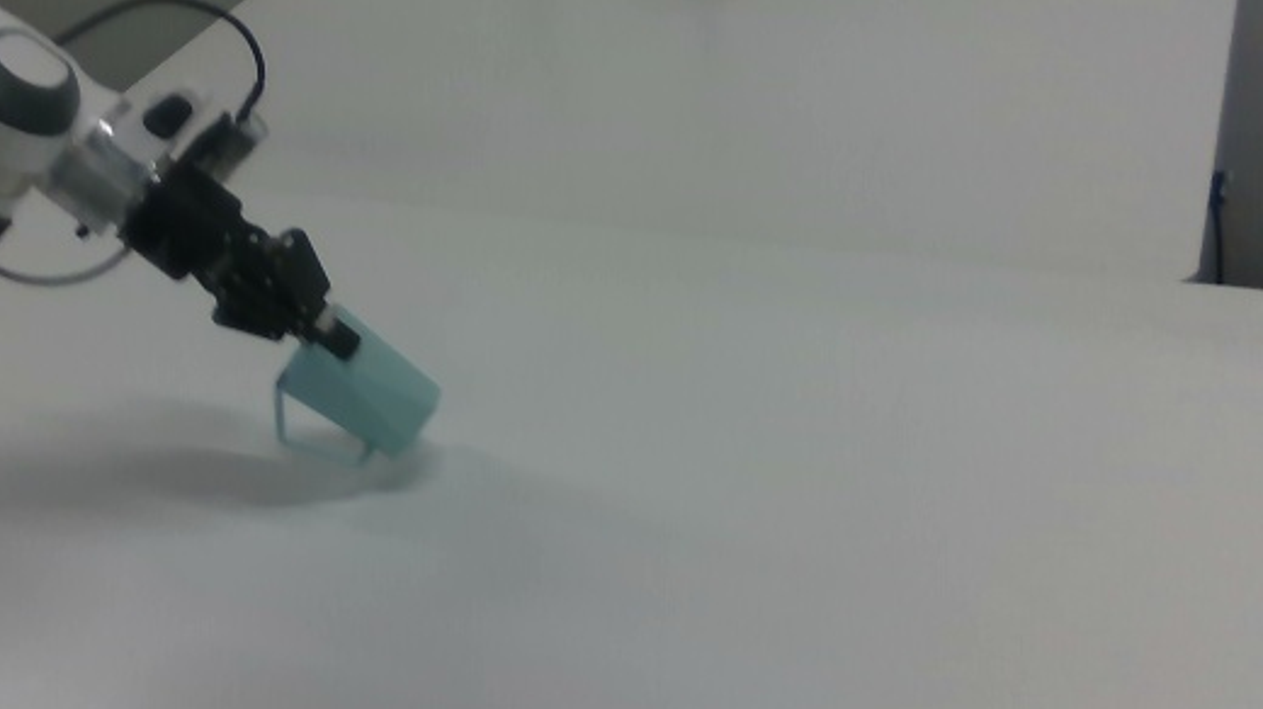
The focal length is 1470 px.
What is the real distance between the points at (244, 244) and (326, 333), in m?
0.092
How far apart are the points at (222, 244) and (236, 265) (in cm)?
1.8
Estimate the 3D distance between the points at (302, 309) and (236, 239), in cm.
7.1
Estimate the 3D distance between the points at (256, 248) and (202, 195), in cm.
5.1
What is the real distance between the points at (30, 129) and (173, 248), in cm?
14.6
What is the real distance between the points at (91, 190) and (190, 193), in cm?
6.6
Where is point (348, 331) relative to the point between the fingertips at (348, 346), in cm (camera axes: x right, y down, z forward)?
0.1, -1.1, -1.3
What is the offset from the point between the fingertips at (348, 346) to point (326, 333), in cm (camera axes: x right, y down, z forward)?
-1.4, -0.9, -1.5
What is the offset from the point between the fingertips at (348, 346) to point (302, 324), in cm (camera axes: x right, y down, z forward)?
-3.2, -1.6, -0.8
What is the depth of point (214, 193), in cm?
101.5
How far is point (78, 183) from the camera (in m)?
0.982
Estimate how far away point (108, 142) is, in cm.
98.1
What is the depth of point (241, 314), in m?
1.074
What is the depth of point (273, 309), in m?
1.050
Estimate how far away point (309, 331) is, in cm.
105.6
